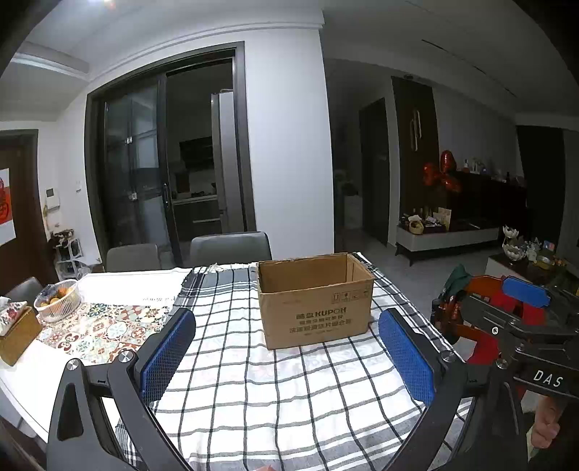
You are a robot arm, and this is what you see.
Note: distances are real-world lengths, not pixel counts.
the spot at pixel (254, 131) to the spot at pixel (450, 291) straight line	1.49 m.
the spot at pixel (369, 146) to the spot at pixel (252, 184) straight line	2.41 m.
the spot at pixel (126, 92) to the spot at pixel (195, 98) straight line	1.79 m.
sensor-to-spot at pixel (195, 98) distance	2.73 m.
